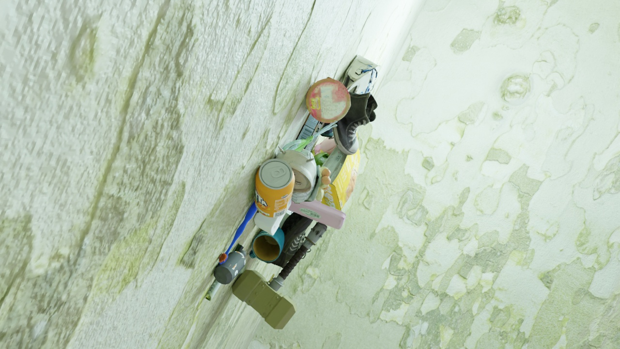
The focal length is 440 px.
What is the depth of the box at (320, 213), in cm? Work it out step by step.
Edge pixels: (291, 201), (343, 223)
Actual span ≈ 17.1 cm
Span in pixels = √((343 − 291)² + (223 − 201)²) = 56 px
Distance from the camera = focal length × actual span / span in pixels = 440 × 17.1 / 56 = 134.4 cm
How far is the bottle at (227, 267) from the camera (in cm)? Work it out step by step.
Edge pixels: (216, 280), (245, 251)
Actual span ≈ 9.4 cm
Span in pixels = √((245 − 216)² + (280 − 251)²) = 41 px
Distance from the camera = focal length × actual span / span in pixels = 440 × 9.4 / 41 = 100.9 cm
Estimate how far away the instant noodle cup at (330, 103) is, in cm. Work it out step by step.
Edge pixels: (327, 77), (327, 123)
Actual span ≈ 10.5 cm
Span in pixels = 123 − 77 = 46 px
Distance from the camera = focal length × actual span / span in pixels = 440 × 10.5 / 46 = 100.4 cm
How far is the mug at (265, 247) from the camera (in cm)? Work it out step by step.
Edge pixels: (266, 232), (266, 262)
Actual span ≈ 8.9 cm
Span in pixels = 262 − 232 = 30 px
Distance from the camera = focal length × actual span / span in pixels = 440 × 8.9 / 30 = 130.5 cm
